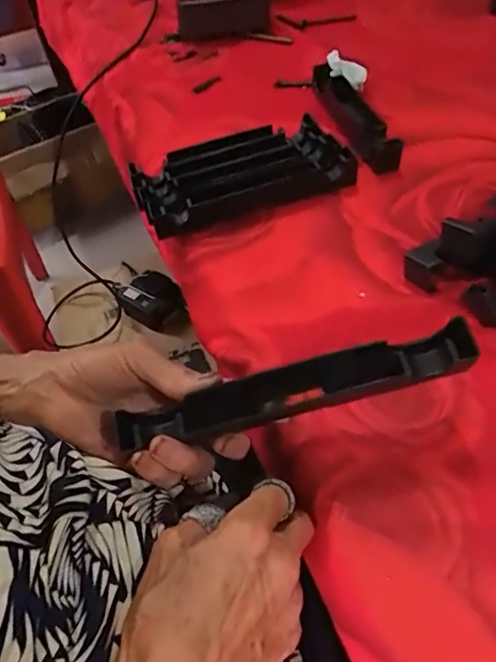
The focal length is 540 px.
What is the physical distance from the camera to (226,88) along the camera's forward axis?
64.5cm

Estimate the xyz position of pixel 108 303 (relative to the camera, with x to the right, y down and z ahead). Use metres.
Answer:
(-0.234, -0.046, 0.882)

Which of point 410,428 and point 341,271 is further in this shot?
point 341,271

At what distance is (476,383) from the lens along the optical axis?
352mm

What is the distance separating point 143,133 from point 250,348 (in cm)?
35.1

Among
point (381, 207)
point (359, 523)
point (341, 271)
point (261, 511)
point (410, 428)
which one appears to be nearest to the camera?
point (261, 511)

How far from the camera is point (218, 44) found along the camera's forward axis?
2.394 ft

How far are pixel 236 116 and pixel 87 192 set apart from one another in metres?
0.728

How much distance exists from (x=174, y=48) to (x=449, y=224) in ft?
1.766

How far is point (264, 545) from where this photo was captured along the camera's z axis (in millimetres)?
258

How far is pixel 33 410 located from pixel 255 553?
0.542 feet

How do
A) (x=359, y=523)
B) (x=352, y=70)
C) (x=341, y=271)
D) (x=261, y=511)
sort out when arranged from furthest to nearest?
1. (x=352, y=70)
2. (x=341, y=271)
3. (x=359, y=523)
4. (x=261, y=511)

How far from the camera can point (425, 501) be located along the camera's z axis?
1.000ft

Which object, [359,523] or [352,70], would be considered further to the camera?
[352,70]

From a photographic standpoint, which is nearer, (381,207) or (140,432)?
(140,432)

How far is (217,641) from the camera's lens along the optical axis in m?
0.237

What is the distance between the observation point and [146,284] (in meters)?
0.828

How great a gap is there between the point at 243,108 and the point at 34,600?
0.551m

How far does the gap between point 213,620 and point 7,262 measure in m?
0.676

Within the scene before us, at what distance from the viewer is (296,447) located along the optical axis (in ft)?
1.100

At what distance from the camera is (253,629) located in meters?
0.249

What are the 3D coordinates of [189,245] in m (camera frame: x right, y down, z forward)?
(-0.054, -0.078, 0.486)

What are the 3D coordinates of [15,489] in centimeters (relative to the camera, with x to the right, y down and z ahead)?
(-12.2, 8.3, 27.6)
